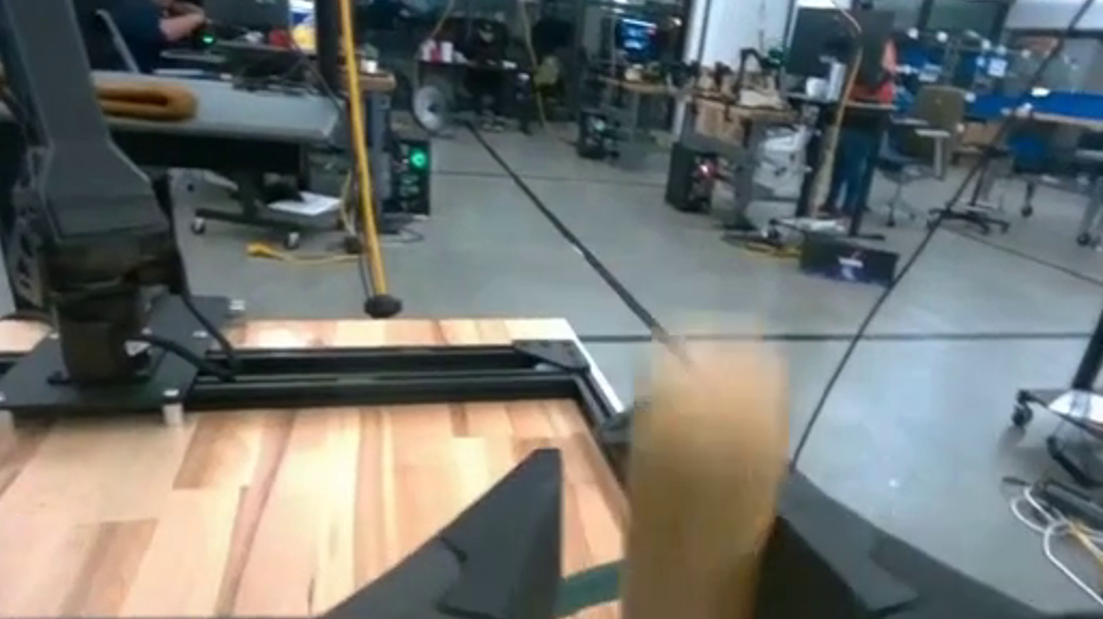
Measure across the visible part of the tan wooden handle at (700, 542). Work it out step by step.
True span ~ 1.7 cm
Edges: (625, 538), (765, 547)
Span in pixels = sqrt((765 - 625)**2 + (547 - 538)**2) = 140 px
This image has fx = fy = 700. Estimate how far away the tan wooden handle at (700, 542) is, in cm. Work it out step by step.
Depth = focal length * true span / span in pixels = 700 * 1.7 / 140 = 8.5 cm
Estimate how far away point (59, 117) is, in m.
0.449
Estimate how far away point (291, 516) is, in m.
0.429
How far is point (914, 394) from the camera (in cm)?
275.0
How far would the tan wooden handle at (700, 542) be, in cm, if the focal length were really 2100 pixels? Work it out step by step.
Depth = focal length * true span / span in pixels = 2100 * 1.7 / 140 = 25.5 cm
